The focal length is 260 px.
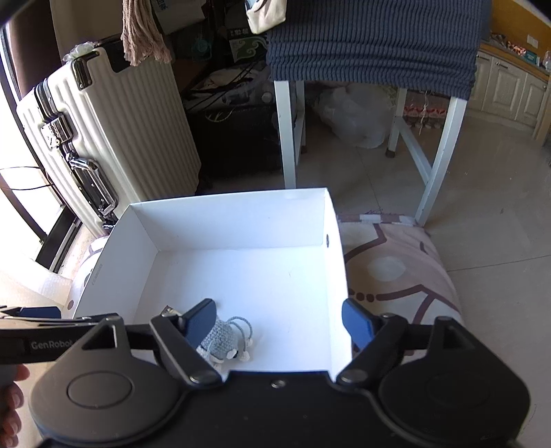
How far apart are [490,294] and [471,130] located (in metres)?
0.93

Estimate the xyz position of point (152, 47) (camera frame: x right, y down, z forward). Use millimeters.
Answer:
(-185, -267, 252)

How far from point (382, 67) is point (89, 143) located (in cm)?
49.4

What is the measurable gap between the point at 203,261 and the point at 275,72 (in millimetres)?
325

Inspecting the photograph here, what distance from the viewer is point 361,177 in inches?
29.59

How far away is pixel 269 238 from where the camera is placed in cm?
37.4

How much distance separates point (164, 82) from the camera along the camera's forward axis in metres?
0.45

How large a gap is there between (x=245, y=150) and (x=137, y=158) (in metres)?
0.35

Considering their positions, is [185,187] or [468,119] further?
[468,119]

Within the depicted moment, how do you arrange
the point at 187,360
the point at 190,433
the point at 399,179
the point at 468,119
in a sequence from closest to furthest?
the point at 190,433, the point at 187,360, the point at 399,179, the point at 468,119

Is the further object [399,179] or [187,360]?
[399,179]

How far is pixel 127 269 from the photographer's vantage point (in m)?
0.32

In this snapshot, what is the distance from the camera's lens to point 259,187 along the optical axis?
0.73 m

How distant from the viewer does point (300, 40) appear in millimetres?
298

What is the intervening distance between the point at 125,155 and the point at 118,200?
0.303 feet

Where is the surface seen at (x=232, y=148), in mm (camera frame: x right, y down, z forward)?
(-139, -246, 679)

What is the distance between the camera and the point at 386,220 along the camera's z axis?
0.43 metres

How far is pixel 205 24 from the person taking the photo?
0.81 metres

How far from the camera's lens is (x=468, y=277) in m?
0.52

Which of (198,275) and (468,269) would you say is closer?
(198,275)

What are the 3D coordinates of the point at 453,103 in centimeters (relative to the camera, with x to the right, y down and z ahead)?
(31.9, -24.5, 34.7)

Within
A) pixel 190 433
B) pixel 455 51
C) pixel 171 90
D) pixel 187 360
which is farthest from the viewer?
pixel 171 90

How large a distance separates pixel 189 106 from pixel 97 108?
33.9 cm
